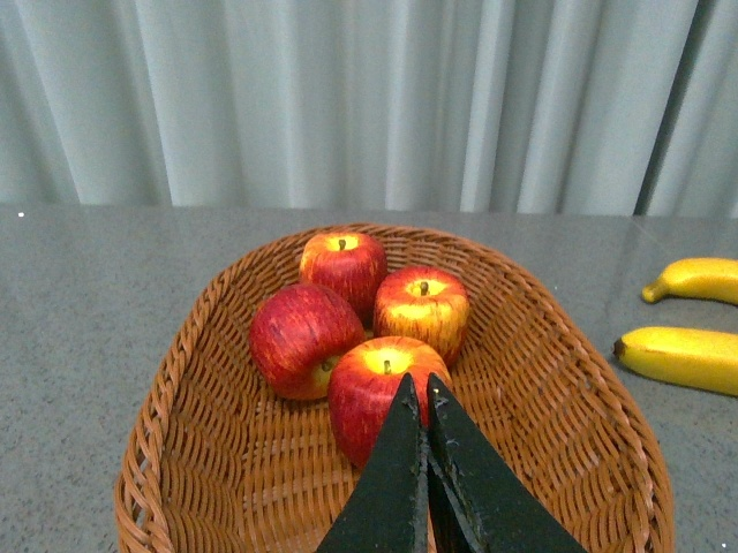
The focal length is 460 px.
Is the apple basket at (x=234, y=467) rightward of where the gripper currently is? No
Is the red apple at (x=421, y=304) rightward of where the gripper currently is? Yes
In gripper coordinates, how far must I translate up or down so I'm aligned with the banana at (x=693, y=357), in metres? It's 0.14 metres down.
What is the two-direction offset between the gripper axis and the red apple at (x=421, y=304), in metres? Move 0.02 metres right and 0.09 metres down.
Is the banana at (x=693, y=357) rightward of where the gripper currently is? Yes
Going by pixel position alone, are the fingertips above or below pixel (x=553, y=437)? In the photo, the fingertips are above pixel (x=553, y=437).
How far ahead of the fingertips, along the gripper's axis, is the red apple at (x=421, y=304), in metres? About 0.17 metres, forward only.
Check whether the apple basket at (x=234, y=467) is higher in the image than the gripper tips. No.
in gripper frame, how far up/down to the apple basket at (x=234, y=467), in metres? Move 0.15 metres down.
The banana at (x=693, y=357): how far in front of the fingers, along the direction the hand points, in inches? That'd be 7 inches.
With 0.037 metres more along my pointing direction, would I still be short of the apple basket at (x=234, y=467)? Yes
